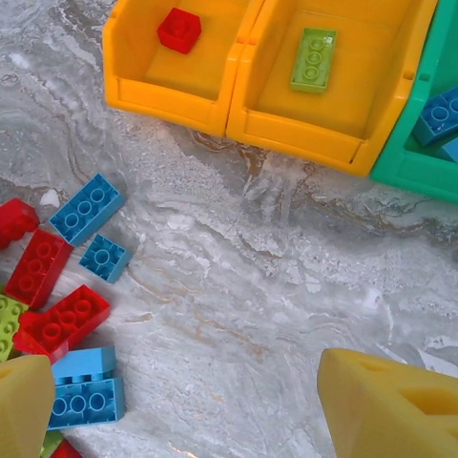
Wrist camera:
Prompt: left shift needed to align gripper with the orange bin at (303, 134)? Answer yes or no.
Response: No.

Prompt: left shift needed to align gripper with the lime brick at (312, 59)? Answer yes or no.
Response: No.

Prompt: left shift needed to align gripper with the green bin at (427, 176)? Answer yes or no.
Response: No.

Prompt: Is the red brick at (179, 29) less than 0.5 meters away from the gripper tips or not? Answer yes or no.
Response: Yes.

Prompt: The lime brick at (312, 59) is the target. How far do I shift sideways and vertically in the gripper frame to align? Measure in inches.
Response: right: 4.9 / up: 2.7

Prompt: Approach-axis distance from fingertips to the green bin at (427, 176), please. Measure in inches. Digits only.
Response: 7.6

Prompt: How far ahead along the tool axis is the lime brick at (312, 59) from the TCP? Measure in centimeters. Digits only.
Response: 31.1

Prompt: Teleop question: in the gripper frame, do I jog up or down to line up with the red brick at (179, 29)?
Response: up

